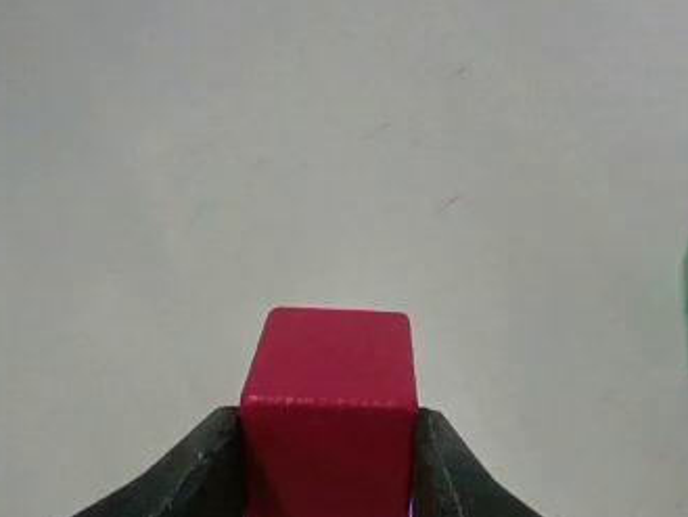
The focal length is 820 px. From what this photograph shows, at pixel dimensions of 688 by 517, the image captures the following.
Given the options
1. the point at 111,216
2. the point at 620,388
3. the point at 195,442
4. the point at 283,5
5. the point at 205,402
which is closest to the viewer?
the point at 195,442

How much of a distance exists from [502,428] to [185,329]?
168mm

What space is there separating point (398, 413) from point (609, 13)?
40.4 cm

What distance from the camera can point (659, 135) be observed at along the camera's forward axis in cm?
42.7

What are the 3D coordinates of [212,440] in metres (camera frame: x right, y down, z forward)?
(-0.020, 0.028, 0.123)

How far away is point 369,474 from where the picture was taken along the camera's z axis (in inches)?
5.49

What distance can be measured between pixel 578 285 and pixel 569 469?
9.1cm

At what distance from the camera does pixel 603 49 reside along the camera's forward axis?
0.463 meters

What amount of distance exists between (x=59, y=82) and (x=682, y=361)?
40.5 centimetres

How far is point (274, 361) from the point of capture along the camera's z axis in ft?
0.488

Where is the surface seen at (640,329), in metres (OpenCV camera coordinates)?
(0.137, 0.033, 0.375)

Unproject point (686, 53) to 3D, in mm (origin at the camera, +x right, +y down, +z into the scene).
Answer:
(186, -111, 451)

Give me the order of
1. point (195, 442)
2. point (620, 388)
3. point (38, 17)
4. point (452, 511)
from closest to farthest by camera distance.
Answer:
point (452, 511), point (195, 442), point (620, 388), point (38, 17)

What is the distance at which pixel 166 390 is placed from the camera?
0.406 metres

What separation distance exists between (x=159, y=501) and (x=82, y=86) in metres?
0.473

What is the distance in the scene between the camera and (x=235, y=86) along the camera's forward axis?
19.73 inches

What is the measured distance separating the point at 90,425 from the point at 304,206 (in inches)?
6.22

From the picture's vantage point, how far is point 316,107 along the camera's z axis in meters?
0.481

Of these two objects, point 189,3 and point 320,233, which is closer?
point 320,233

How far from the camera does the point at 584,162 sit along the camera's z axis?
1.403 ft

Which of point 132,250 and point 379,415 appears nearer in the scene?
point 379,415

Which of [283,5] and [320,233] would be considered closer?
[320,233]

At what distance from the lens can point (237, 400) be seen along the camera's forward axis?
0.395 metres
